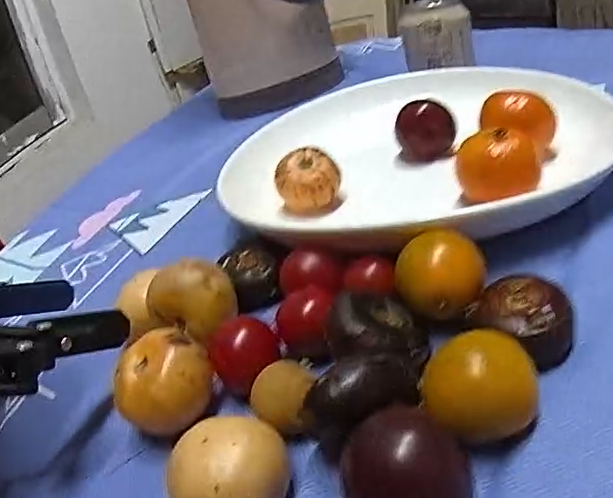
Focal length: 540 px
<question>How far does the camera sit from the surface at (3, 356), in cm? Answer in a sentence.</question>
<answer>The depth of the surface at (3, 356) is 18.9 cm.</answer>
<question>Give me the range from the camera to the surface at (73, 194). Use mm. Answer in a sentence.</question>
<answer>The estimated depth of the surface at (73, 194) from the camera is 598 mm.</answer>
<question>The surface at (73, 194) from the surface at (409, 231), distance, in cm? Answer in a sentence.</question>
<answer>The straight-line distance between the surface at (73, 194) and the surface at (409, 231) is 49.5 cm.</answer>
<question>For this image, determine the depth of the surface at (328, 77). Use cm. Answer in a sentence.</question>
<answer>The surface at (328, 77) appears at a camera distance of 61.4 cm.</answer>
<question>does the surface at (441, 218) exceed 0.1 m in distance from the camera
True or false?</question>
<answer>True</answer>
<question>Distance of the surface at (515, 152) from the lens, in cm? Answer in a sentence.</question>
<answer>The distance from the camera to the surface at (515, 152) is 24.9 cm.</answer>
